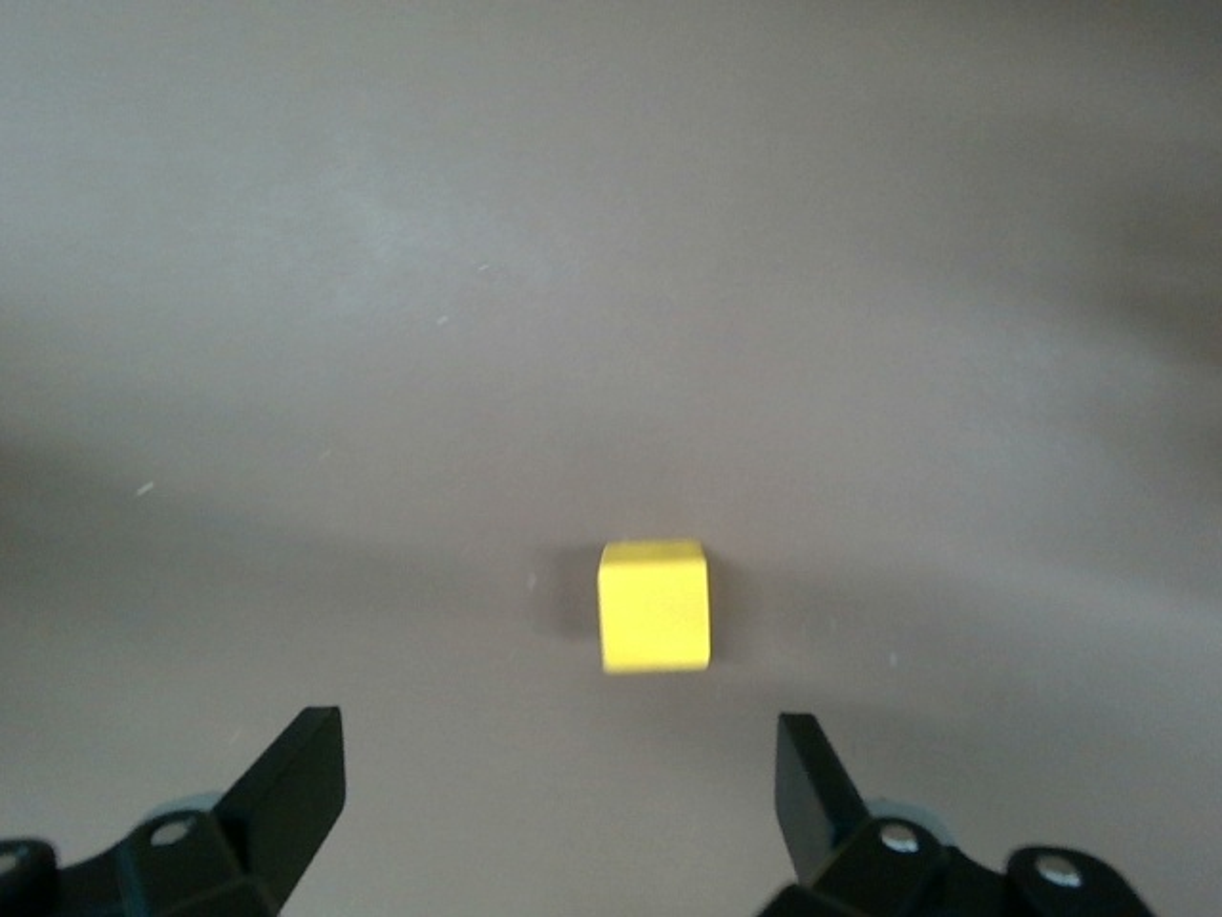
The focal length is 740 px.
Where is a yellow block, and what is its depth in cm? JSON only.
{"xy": [652, 581], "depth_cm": 34.3}
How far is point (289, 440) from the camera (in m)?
0.395
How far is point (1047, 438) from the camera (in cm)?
36.8
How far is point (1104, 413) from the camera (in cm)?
36.5
